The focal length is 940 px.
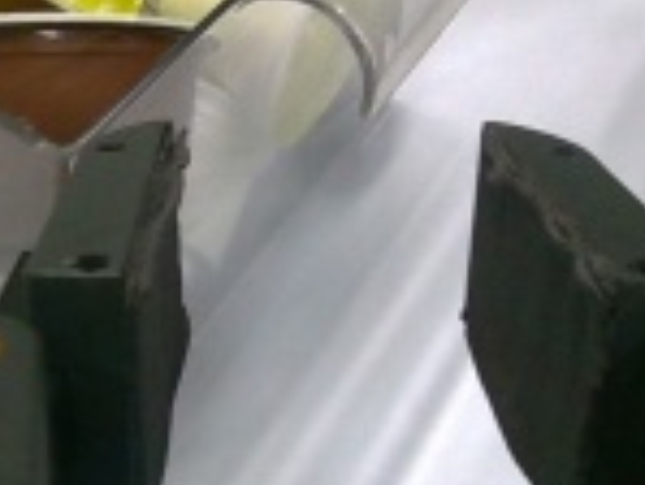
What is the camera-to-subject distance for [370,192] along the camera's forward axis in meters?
0.233

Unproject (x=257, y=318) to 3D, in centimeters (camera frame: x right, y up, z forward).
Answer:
(-1.4, -1.6, 20.4)

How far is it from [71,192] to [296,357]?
12.5 cm

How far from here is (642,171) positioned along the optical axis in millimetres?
255

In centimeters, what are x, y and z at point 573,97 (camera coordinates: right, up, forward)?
(7.1, 4.1, 27.0)

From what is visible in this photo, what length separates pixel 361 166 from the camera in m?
0.238

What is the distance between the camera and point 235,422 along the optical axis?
18.8 cm

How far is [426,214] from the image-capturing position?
0.231m

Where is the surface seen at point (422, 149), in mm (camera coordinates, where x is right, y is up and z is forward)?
(25, 24, 246)

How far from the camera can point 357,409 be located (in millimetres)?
195

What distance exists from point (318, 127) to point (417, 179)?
65mm

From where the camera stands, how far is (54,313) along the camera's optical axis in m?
0.068

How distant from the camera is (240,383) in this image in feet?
0.636

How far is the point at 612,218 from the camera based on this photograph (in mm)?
77
